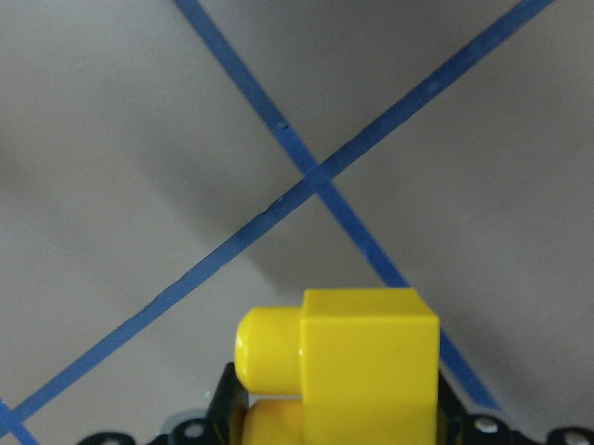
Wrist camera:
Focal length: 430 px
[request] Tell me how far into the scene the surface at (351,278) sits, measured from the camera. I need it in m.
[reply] 0.234 m.
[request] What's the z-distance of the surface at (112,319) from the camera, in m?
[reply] 0.247 m.
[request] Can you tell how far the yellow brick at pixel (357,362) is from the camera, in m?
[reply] 0.128 m.
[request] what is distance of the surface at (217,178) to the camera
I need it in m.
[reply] 0.230 m.
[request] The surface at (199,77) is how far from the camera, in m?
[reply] 0.223 m.
